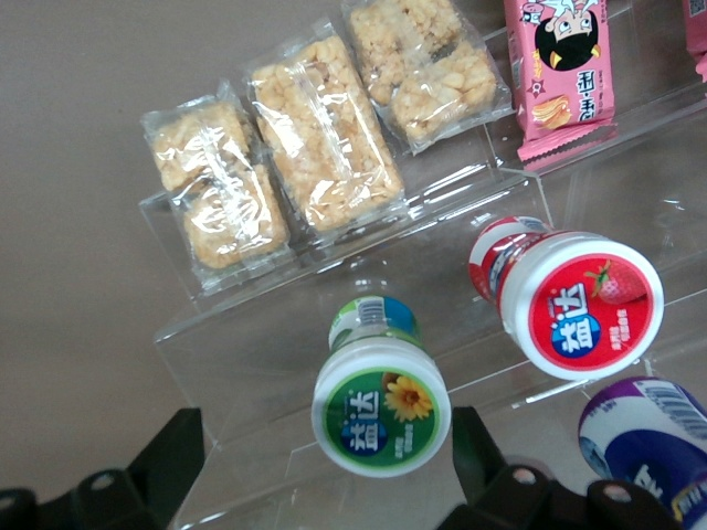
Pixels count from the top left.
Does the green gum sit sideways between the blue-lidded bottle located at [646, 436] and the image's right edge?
No.
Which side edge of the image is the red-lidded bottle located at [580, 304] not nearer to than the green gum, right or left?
Left.
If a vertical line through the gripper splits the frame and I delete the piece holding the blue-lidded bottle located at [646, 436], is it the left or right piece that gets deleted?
Right.
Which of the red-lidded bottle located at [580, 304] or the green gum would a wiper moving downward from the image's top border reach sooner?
The red-lidded bottle.
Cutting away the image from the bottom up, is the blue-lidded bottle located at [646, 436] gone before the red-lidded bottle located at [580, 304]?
Yes.
